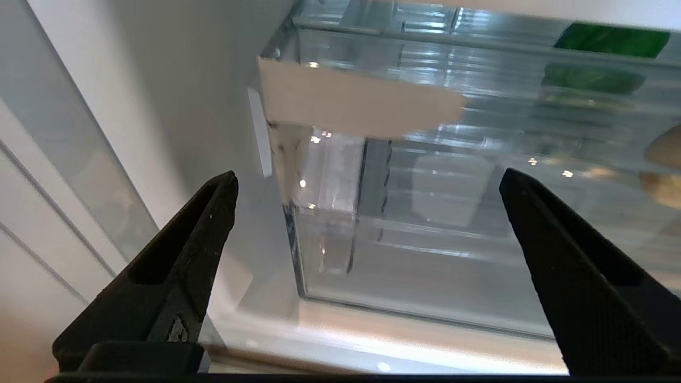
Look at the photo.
- Guess how far the spot at 448,348 is from the lens.
A: 13.2 inches
B: 7.2 inches
- B
- Guess how far the spot at 269,353 is from the lens.
A: 4.8 inches
B: 8.1 inches
- B
- Guess how far the spot at 281,319 is from the lens.
A: 4.6 inches
B: 2.8 inches
C: 11.9 inches
D: 7.4 inches
- D
- Guess how far the spot at 210,217 is from the lens.
A: 3.8 inches
B: 6.7 inches
- A
